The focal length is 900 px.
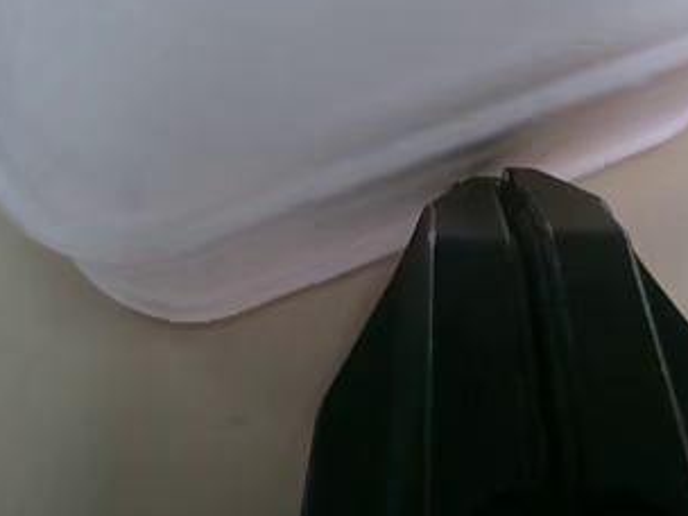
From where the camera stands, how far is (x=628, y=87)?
0.088 metres

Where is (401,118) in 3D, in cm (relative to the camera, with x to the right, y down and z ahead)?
(0.6, -1.3, 8.5)

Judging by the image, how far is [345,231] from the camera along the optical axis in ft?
0.298

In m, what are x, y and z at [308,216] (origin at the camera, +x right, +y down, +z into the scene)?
(-0.003, -0.004, 0.087)

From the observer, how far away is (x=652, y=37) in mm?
85

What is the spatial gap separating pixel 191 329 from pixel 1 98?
0.032 m

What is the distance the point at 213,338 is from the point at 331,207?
2.4 cm

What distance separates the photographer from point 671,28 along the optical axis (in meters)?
0.085

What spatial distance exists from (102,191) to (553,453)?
0.049 m

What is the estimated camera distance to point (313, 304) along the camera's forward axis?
0.099m

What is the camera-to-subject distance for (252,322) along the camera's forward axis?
0.331ft

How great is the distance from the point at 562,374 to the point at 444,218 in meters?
0.019

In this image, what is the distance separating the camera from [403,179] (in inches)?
3.40

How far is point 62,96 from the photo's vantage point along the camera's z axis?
8.9cm

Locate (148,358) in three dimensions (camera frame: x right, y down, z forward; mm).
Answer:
(-22, 11, 105)

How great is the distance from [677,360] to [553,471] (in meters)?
0.013

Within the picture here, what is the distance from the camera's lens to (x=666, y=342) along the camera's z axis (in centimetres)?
6.3

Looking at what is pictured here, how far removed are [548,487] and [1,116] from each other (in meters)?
0.063
